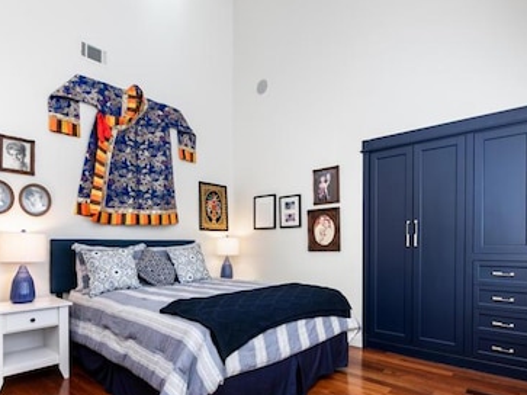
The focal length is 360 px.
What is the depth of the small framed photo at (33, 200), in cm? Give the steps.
Endpoints: (18, 200), (51, 200)
True size ≈ 30.2 cm
Size in pixels = 51 - 18 = 33 px
Distance = focal length * true size / size in pixels = 360 * 30.2 / 33 = 329.5 cm
